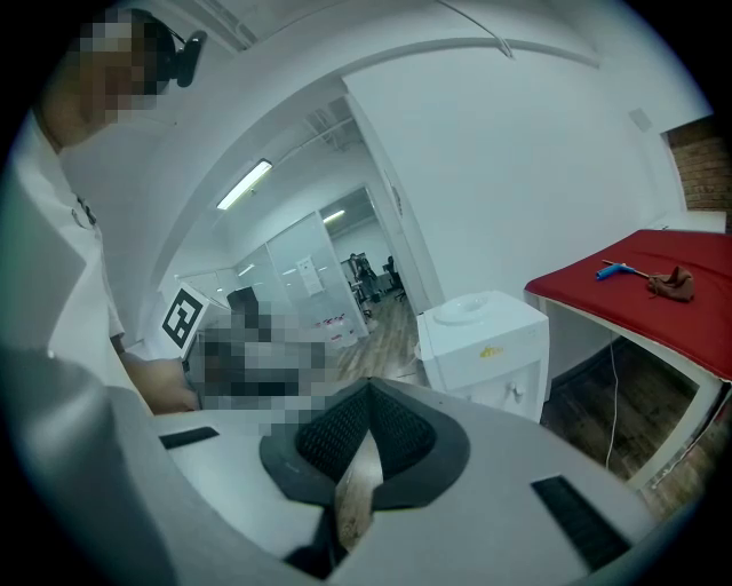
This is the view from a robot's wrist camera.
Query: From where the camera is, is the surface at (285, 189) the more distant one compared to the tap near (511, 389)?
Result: yes
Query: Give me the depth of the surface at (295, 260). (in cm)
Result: 281.9
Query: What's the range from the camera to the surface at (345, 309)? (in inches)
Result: 112.8
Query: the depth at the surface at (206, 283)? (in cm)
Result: 270.4
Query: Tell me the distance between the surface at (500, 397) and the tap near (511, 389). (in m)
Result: 0.038
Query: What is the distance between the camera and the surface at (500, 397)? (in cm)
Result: 34.3
